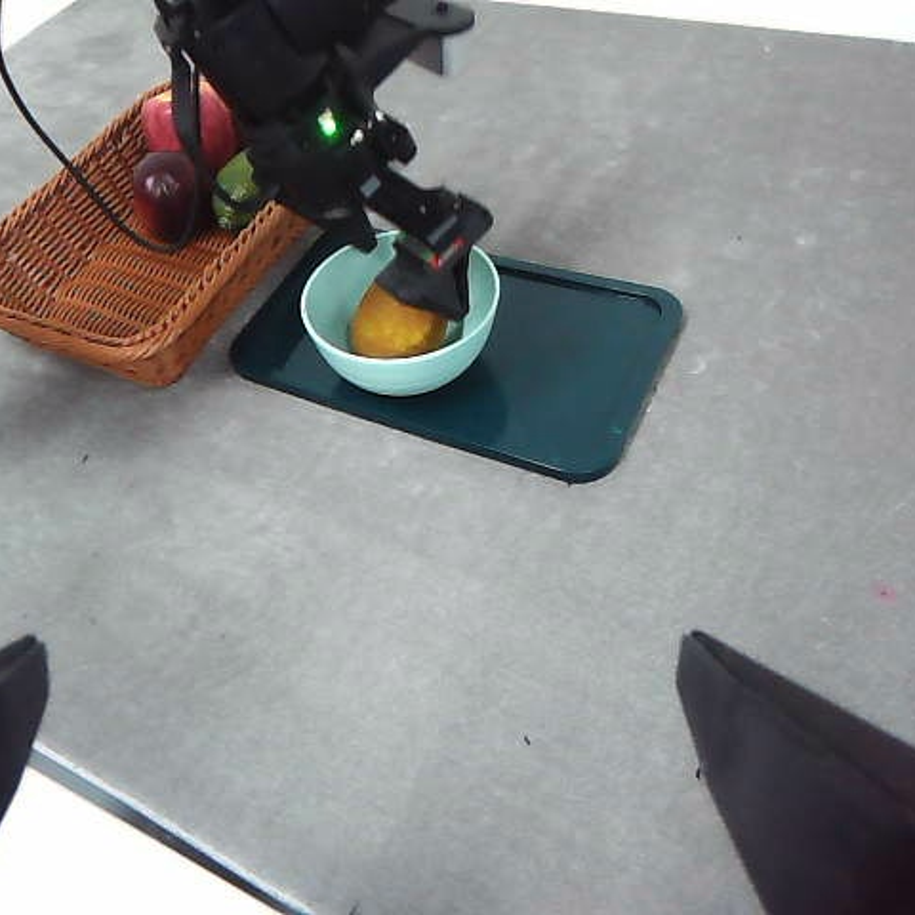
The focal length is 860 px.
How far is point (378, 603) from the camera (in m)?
0.455
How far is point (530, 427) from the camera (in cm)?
50.9
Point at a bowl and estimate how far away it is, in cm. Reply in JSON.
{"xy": [338, 305], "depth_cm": 54.3}
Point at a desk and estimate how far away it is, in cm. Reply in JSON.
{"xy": [307, 555], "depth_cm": 48.0}
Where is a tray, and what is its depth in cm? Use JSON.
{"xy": [576, 384], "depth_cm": 52.4}
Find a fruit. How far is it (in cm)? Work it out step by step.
Pixel: (382, 328)
Endpoints: (383, 357), (411, 305)
Span in pixels = sqrt((411 - 383)**2 + (357 - 305)**2) = 59 px
Physical span ~ 3.5 cm
Distance = focal length * physical span / span in pixels = 860 * 3.5 / 59 = 51.0 cm
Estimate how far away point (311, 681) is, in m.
0.432
